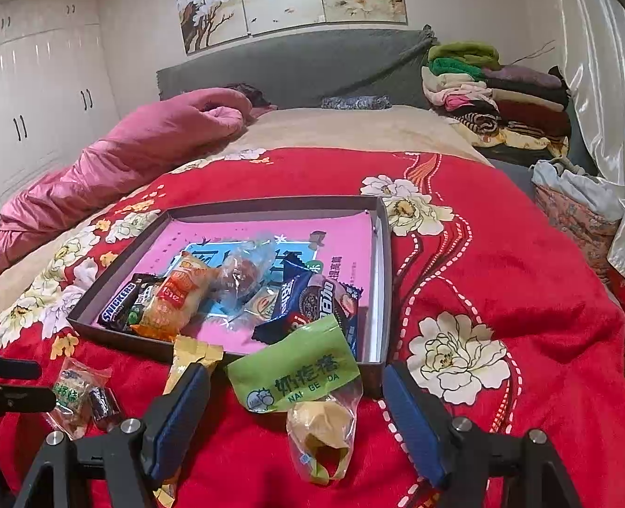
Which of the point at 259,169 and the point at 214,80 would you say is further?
the point at 214,80

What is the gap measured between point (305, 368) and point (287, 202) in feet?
0.800

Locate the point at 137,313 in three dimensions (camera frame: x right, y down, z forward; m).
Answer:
(-0.156, 0.049, 0.218)

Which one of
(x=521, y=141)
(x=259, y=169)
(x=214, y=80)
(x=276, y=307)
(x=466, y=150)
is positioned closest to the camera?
(x=276, y=307)

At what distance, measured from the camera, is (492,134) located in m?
1.200

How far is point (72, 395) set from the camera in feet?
0.488

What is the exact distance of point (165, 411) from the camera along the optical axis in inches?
2.77

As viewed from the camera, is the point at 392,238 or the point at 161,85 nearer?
the point at 392,238

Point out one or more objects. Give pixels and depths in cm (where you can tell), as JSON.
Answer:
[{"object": "Oreo pack", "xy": [316, 301], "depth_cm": 18.2}, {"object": "yellow wrapper", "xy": [189, 361]}, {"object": "green-labelled bag", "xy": [302, 384], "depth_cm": 15.1}, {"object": "box", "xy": [383, 262]}]

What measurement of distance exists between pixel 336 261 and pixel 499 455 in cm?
23.1

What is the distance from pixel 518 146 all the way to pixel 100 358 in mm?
1763

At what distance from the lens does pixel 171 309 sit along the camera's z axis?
202 mm

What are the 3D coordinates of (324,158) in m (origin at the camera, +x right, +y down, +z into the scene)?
(0.027, -0.202, 0.582)

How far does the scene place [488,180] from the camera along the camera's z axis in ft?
1.457

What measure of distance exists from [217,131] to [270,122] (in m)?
0.456

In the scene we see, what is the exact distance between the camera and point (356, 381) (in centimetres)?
14.7

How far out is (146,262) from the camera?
322 millimetres

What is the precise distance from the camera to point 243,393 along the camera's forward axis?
0.154 metres
